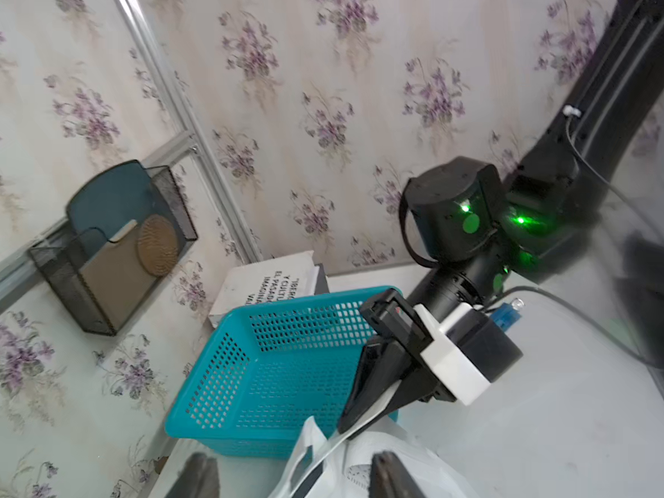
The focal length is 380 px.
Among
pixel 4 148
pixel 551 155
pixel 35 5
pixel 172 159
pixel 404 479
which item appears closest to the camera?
pixel 404 479

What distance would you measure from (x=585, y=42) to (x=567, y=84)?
0.06 metres

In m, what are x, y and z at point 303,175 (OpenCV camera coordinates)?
(-0.072, -0.165, 0.907)

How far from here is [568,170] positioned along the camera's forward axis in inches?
13.62

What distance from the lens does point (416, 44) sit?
73.1 centimetres

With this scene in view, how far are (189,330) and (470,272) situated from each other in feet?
2.13

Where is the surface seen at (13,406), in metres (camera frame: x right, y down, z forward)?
(-0.432, 0.200, 0.470)

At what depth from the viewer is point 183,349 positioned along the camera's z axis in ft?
2.52

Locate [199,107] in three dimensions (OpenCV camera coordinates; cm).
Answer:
(-31.3, -31.0, 86.4)

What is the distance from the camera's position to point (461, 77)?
74.8 centimetres

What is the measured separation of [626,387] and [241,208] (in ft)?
2.68

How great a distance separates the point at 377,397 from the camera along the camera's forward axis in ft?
0.97

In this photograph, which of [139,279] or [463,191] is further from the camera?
[139,279]

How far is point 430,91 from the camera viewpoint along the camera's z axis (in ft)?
2.52

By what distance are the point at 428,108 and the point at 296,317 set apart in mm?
471

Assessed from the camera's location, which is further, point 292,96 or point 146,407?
point 292,96

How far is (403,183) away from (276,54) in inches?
14.75

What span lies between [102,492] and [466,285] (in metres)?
0.62

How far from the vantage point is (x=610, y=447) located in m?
0.46

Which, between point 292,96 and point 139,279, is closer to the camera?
point 139,279

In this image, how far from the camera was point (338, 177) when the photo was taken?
0.89 meters

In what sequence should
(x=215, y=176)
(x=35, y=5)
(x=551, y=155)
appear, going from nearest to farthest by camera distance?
(x=551, y=155)
(x=35, y=5)
(x=215, y=176)

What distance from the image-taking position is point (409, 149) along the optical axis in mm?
833
